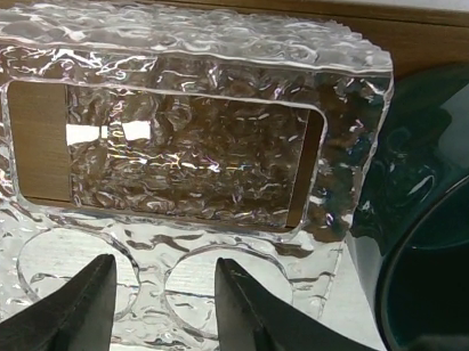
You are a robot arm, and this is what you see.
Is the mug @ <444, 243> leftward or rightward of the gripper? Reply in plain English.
Measured against the claw, the mug @ <444, 243> lies right.
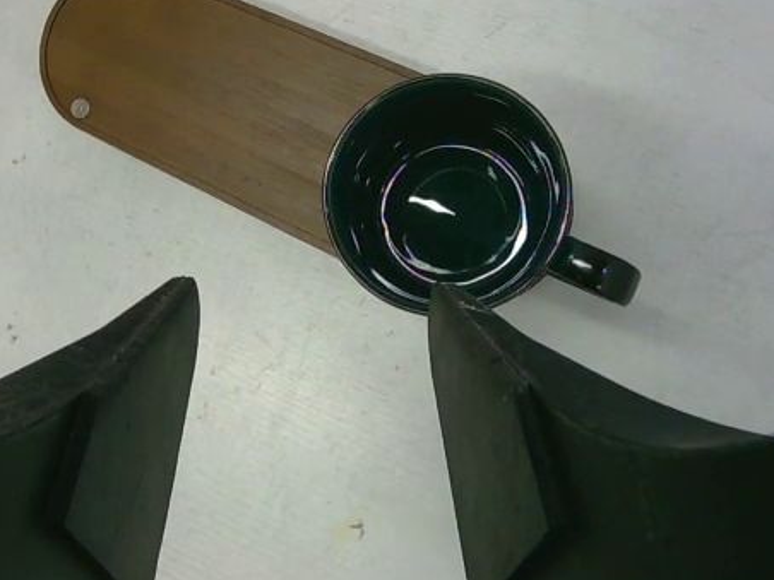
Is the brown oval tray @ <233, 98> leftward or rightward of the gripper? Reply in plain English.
Measured against the claw, the brown oval tray @ <233, 98> lies left.
